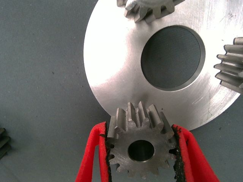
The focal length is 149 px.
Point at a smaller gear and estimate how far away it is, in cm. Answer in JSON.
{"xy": [140, 150], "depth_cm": 8.8}
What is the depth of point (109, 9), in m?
0.104
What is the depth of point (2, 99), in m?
0.131
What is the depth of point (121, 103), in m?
0.128
